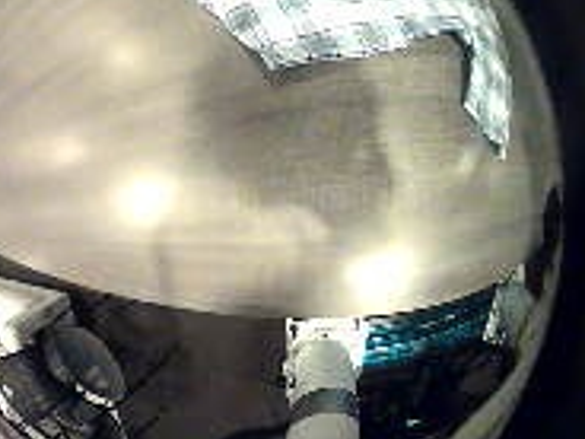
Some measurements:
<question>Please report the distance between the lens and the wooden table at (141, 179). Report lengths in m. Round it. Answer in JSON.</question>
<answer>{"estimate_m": 0.26}</answer>
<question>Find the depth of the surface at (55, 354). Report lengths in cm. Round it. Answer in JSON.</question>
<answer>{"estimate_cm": 73}</answer>
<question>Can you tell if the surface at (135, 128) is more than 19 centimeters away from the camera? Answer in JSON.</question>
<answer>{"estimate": true}</answer>
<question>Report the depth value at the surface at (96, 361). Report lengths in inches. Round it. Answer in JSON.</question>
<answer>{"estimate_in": 29}</answer>
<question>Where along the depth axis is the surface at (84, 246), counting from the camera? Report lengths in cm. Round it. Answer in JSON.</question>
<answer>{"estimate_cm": 28}</answer>
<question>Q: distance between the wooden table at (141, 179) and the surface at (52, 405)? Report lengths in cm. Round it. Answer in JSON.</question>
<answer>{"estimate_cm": 143}</answer>
